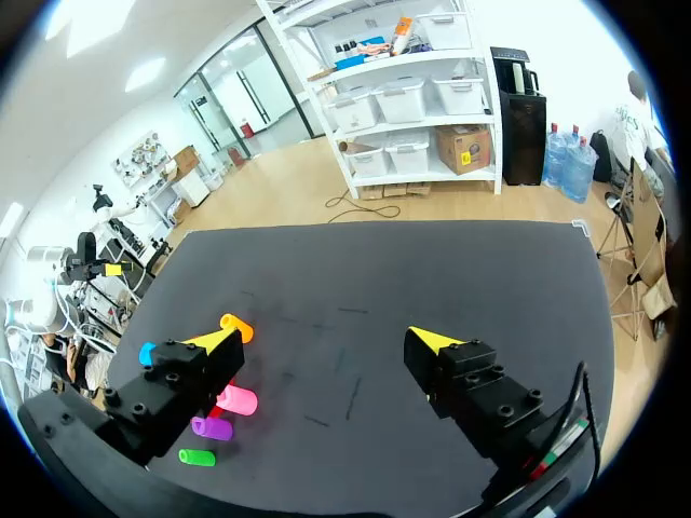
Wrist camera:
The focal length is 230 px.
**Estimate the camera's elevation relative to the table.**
279 mm

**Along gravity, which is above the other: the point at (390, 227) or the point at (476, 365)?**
the point at (476, 365)

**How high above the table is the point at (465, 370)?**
186 mm

